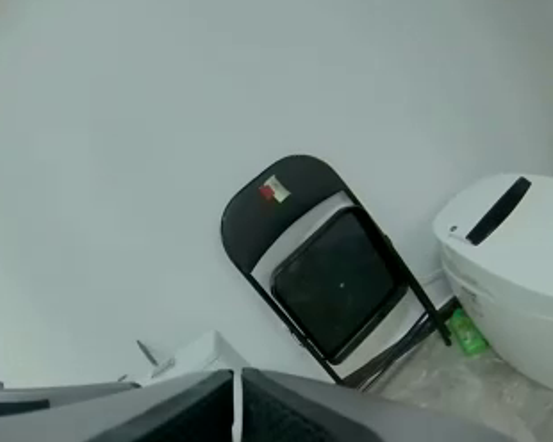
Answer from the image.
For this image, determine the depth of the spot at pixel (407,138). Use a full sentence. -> The spot at pixel (407,138) is at a depth of 97 cm.
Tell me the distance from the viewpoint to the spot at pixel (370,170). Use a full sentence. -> The estimated depth of the spot at pixel (370,170) from the camera is 97 cm.
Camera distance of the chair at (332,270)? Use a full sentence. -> The distance from the camera to the chair at (332,270) comes out to 90 cm.
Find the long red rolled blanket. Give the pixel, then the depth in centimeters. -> I can't tell, because I don't see any long red rolled blanket.
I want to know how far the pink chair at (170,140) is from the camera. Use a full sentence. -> I can't tell, because I don't see any pink chair.
